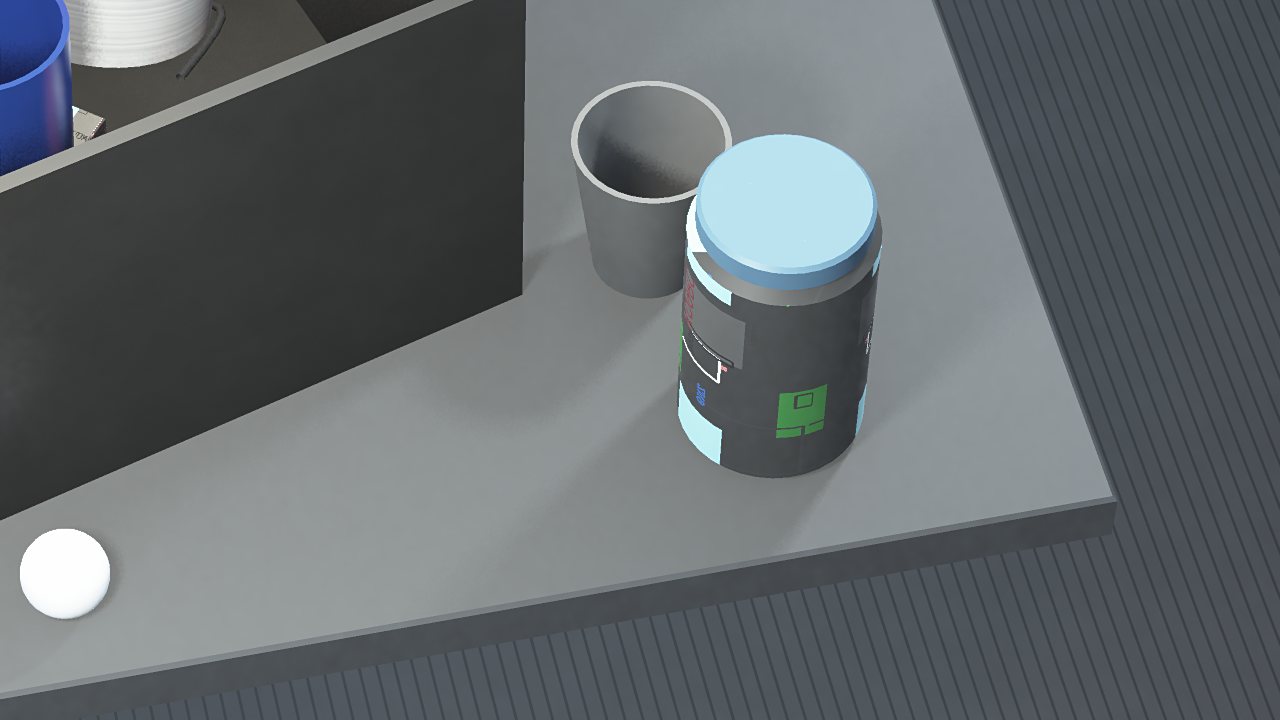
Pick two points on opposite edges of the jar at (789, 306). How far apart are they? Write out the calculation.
Physical size ~ 8.5 cm
Opposite edges: (682, 300), (873, 311)
Size in pixels = sqrt((873 - 682)**2 + (311 - 300)**2) = 191 px
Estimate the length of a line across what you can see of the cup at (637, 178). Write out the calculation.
Physical size ~ 10.0 cm
Opposite edges: (602, 280), (670, 83)
Size in pixels = sqrt((670 - 602)**2 + (280 - 83)**2) = 208 px
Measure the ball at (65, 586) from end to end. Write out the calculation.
Physical size ~ 3.9 cm
Opposite edges: (65, 529), (65, 618)
Size in pixels = 618 - 529 = 89 px
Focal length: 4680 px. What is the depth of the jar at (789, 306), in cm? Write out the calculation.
Depth = focal length * physical size / size in pixels = 4680 * 8.5 / 191 = 208.3 cm
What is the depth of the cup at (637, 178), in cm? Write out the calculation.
Depth = focal length * physical size / size in pixels = 4680 * 10.0 / 208 = 225.0 cm
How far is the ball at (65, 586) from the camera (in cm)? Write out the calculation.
Depth = focal length * physical size / size in pixels = 4680 * 3.9 / 89 = 205.1 cm
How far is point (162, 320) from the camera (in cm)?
207.1
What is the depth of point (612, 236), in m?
2.166
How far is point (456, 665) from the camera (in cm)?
307.5
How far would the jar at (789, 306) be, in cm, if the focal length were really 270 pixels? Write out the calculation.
Depth = focal length * physical size / size in pixels = 270 * 8.5 / 191 = 12.0 cm
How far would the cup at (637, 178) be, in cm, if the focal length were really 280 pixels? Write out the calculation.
Depth = focal length * physical size / size in pixels = 280 * 10.0 / 208 = 13.5 cm
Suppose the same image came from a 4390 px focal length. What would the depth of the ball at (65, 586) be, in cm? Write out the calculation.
Depth = focal length * physical size / size in pixels = 4390 * 3.9 / 89 = 192.4 cm
